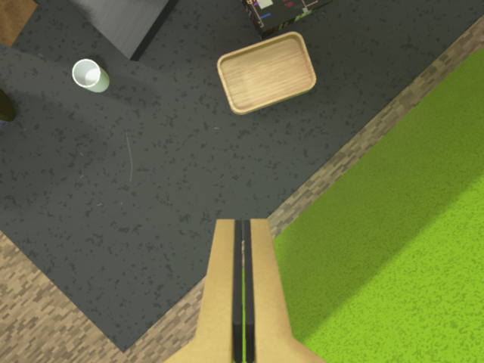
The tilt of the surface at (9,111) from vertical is 0°.
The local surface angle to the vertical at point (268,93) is 90°.
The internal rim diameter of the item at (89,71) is 1.1 inches.
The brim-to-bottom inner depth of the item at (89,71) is 1.0 inches.
